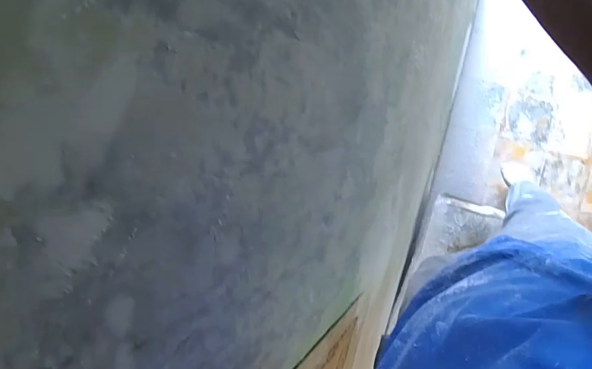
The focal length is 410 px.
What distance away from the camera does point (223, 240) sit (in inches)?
9.39

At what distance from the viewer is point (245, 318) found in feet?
0.95

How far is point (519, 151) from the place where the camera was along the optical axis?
4.669 ft

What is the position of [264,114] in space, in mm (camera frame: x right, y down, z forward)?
(-19, -42, 246)

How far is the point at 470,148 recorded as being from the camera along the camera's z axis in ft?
4.86

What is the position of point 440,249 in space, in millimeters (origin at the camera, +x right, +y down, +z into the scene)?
(462, 213, 1257)

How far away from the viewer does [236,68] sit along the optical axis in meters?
0.20

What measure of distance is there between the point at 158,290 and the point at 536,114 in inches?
61.43

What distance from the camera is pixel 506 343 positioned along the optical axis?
252mm

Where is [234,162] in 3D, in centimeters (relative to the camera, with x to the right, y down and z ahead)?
(-3.5, -1.2, 22.9)

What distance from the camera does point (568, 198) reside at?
1381 mm

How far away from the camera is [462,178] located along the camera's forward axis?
1487 mm

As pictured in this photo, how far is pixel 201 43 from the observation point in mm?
173
